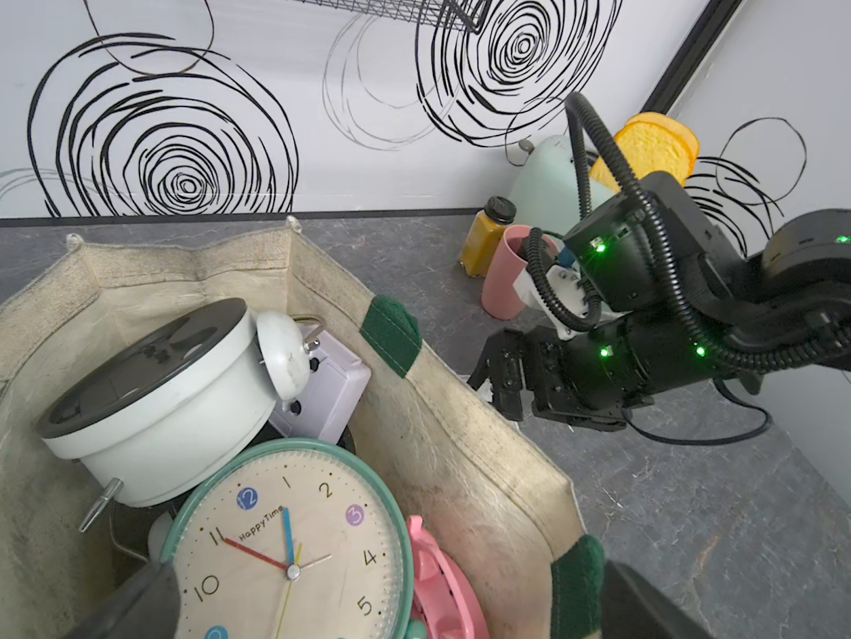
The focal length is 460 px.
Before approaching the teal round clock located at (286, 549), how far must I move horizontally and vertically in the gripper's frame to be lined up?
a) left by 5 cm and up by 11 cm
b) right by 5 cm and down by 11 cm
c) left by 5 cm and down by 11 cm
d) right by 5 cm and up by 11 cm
c
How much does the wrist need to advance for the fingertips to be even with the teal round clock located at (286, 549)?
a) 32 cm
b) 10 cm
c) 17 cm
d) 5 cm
b
